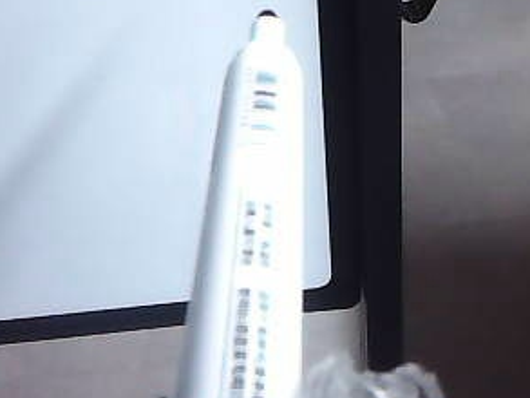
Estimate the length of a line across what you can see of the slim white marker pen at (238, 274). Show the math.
Actual size ~ 1.4 cm
Opposite edges: (196, 271), (302, 280)
Size in pixels = sqrt((302 - 196)**2 + (280 - 271)**2) = 106 px
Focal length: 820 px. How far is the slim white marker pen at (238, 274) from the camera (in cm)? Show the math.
Distance from the camera = focal length * actual size / size in pixels = 820 * 1.4 / 106 = 10.8 cm
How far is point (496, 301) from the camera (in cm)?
152.3
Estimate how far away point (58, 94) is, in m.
0.406
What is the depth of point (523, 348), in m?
1.422
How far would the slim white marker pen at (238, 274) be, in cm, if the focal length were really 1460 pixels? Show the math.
Distance from the camera = focal length * actual size / size in pixels = 1460 * 1.4 / 106 = 19.3 cm
